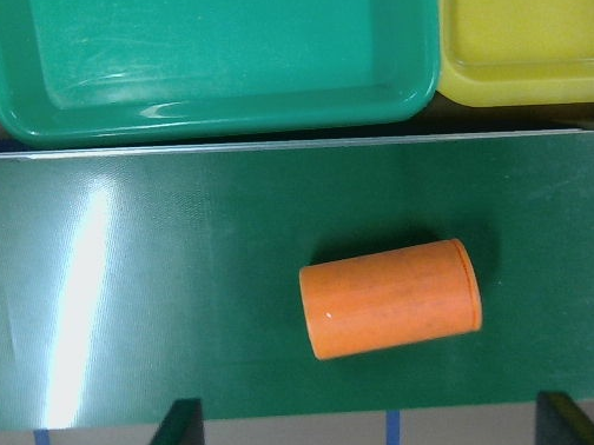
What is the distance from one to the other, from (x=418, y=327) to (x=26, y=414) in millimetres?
219

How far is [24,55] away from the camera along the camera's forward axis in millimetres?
319

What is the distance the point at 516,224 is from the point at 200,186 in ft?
0.540

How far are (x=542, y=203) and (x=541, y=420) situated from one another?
166 millimetres

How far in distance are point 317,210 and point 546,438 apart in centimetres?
16.7

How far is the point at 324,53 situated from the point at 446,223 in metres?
0.123

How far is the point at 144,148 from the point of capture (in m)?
0.278

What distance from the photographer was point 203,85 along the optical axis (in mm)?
328

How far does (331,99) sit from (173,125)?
9.1 cm

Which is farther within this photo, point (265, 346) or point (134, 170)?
point (265, 346)

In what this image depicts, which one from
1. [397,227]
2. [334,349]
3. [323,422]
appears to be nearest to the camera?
[334,349]

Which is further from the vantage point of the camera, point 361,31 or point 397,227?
point 361,31

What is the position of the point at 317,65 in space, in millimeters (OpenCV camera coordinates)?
(12, -93, 322)

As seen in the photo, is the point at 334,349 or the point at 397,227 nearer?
the point at 334,349

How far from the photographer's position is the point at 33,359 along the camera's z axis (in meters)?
0.303

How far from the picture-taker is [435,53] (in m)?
0.294

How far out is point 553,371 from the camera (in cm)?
29.8

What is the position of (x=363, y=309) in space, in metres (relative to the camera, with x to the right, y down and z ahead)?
(0.031, 0.041, 0.258)

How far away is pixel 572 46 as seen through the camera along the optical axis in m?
0.320

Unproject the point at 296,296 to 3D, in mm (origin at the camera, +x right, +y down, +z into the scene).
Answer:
(0, 39, 294)

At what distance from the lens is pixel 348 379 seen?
30.4cm

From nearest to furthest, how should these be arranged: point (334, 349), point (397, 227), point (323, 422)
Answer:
point (334, 349) < point (397, 227) < point (323, 422)

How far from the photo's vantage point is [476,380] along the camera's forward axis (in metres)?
0.302
